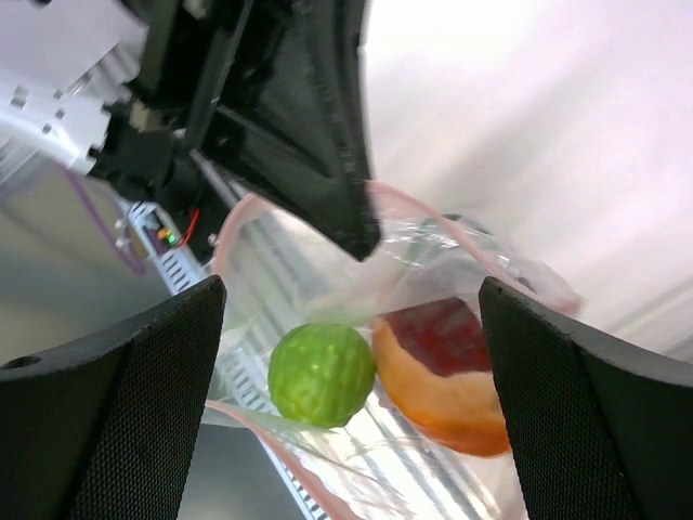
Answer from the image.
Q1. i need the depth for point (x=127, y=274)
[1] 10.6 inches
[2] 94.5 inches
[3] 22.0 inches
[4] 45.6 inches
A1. [3] 22.0 inches

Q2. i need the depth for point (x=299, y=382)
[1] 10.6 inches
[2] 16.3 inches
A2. [1] 10.6 inches

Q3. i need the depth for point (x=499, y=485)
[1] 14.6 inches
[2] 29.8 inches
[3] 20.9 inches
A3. [1] 14.6 inches

